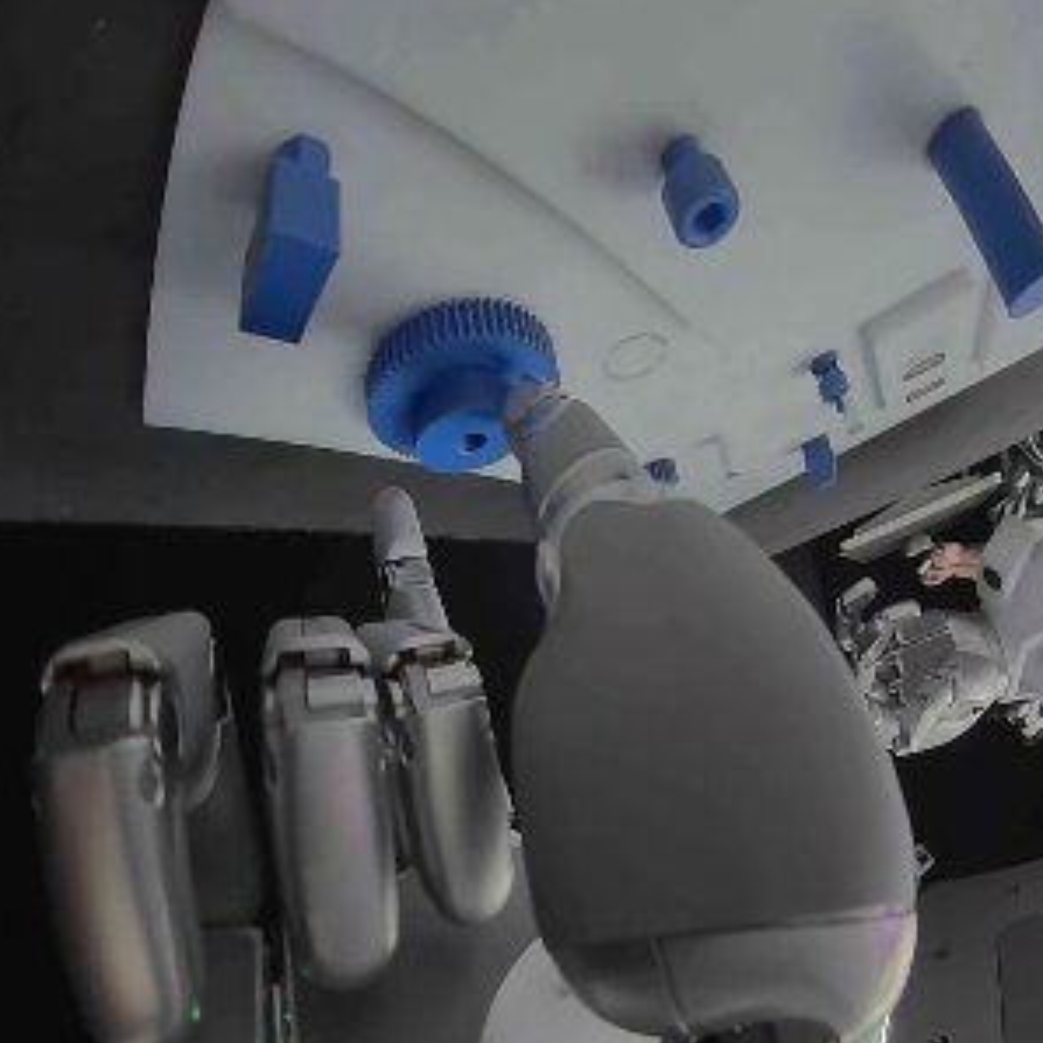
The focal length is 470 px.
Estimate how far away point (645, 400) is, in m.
0.188
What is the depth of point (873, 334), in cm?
15.9
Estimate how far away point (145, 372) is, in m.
0.104
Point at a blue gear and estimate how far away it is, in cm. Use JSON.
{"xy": [439, 383], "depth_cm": 12.7}
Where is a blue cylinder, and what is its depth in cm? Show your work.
Position in the image: (701, 204)
Endpoints: (700, 145), (700, 246)
Size in pixels = 246 − 145 = 101 px
Actual size ≈ 1.6 cm
Depth = focal length × actual size ÷ size in pixels = 470 × 1.6 ÷ 101 = 7.4 cm
